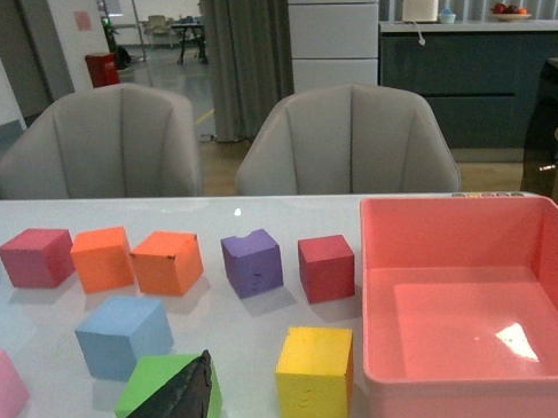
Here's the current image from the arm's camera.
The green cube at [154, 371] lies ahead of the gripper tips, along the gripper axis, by 20.4 centimeters.
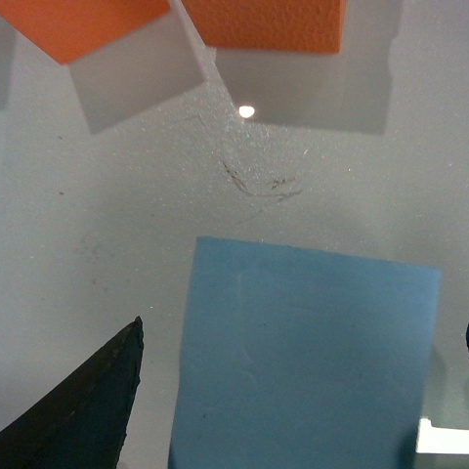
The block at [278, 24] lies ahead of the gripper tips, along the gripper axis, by 9.8 centimeters.
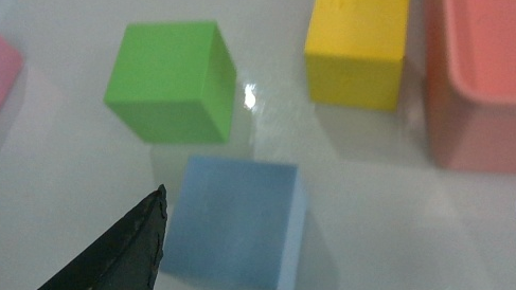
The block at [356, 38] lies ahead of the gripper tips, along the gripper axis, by 16.6 centimeters.
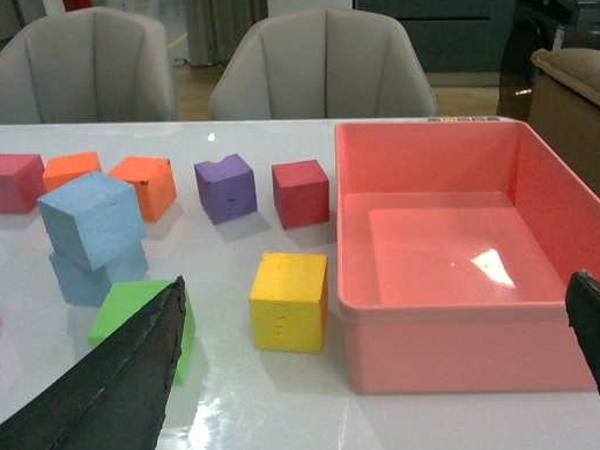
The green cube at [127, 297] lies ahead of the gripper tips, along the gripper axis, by 20.4 centimeters.
